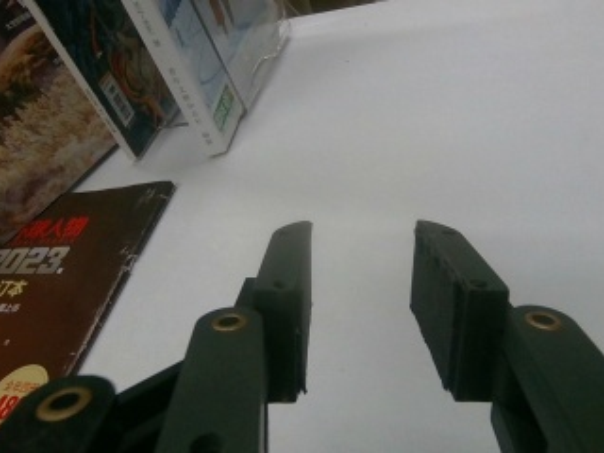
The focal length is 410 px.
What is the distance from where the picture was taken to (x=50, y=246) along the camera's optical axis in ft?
1.012

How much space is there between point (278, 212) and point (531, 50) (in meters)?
0.217

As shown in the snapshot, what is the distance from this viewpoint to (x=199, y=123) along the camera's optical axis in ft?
0.976

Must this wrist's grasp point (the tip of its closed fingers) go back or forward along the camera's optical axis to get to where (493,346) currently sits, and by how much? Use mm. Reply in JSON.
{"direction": "back", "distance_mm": 39}

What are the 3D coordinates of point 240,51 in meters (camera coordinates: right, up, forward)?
(-0.050, 0.144, 0.341)

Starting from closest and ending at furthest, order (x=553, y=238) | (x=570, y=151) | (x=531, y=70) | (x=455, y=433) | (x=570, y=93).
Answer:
(x=455, y=433)
(x=553, y=238)
(x=570, y=151)
(x=570, y=93)
(x=531, y=70)

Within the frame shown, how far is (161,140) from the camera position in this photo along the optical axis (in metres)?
0.365

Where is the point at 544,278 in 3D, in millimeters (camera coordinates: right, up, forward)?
(108, -23, 177)

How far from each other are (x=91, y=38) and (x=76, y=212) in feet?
0.421

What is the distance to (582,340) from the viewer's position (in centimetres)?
6.2

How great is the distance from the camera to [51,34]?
273 mm

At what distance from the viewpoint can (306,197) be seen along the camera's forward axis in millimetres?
259

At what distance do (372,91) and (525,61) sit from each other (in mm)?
109

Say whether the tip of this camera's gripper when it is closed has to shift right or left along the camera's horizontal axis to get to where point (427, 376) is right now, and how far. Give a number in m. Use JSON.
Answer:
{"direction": "right", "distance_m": 0.036}

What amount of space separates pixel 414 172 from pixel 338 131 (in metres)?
0.074

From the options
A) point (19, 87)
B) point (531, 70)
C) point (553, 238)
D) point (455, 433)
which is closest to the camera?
point (455, 433)

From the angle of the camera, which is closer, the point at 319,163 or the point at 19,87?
the point at 319,163

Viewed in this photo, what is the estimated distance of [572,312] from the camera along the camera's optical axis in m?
0.163

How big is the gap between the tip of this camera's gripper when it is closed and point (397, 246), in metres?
0.107

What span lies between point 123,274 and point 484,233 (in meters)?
0.214

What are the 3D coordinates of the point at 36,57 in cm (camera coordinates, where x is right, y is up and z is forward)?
(-19.3, 12.3, 30.9)

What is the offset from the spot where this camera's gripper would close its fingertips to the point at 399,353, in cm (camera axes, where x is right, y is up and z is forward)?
(2.7, -4.9, 6.5)

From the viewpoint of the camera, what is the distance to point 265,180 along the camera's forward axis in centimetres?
28.3

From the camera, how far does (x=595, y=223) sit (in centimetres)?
18.5

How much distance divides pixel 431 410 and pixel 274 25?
37.4 cm

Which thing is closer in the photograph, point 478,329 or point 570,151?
point 478,329
